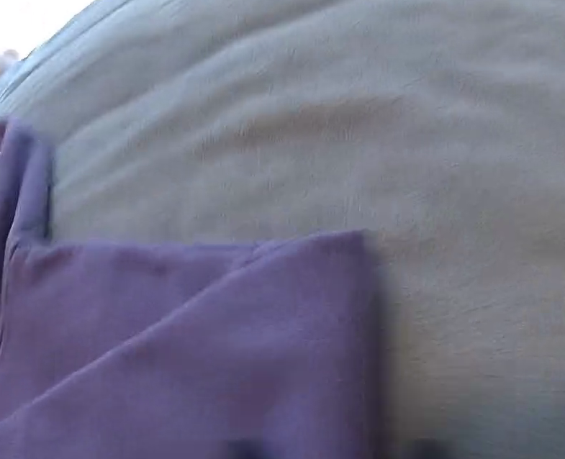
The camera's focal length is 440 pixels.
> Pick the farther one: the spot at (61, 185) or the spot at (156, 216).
The spot at (61, 185).
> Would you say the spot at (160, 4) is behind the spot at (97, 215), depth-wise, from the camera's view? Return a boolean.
True
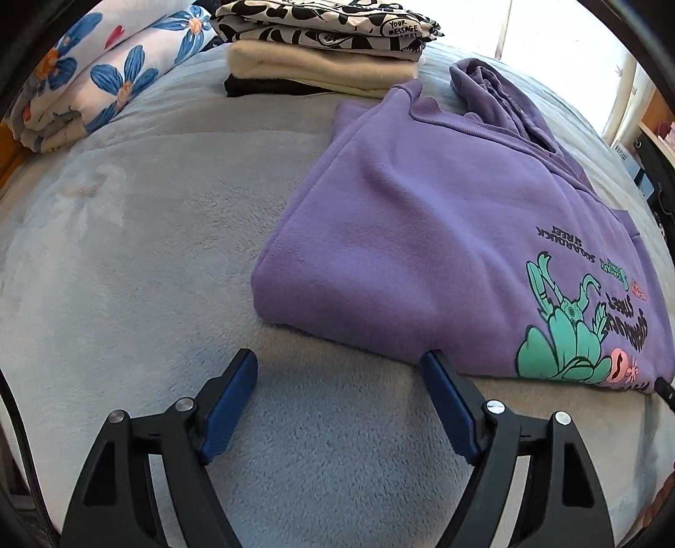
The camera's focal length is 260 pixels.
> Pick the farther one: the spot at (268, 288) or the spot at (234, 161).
The spot at (234, 161).
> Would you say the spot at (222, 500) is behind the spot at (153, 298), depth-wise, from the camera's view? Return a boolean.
False
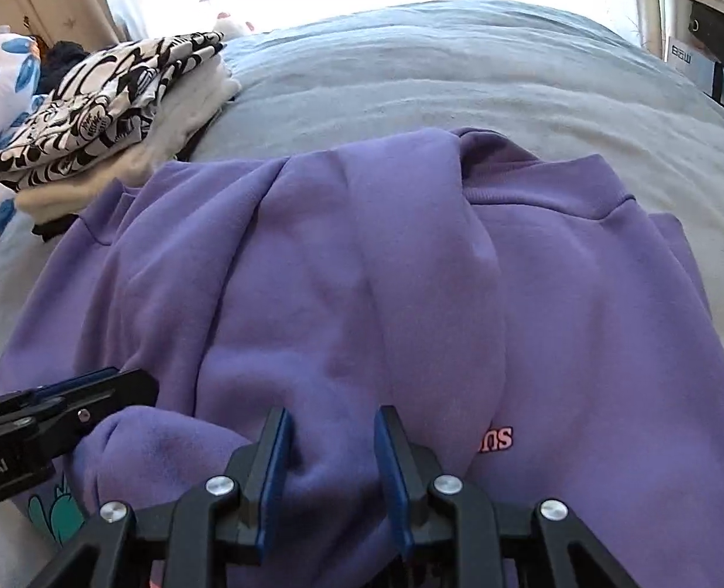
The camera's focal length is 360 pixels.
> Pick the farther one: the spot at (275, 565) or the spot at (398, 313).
The spot at (398, 313).
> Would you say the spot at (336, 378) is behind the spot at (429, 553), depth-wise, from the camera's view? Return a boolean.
True
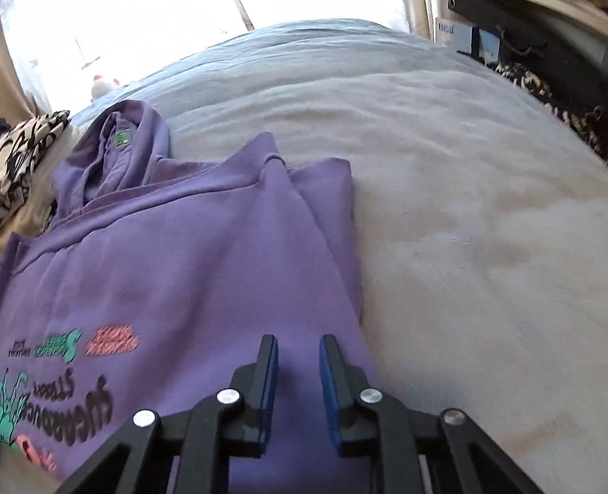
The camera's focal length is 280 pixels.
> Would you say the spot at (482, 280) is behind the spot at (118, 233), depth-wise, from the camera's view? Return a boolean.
False
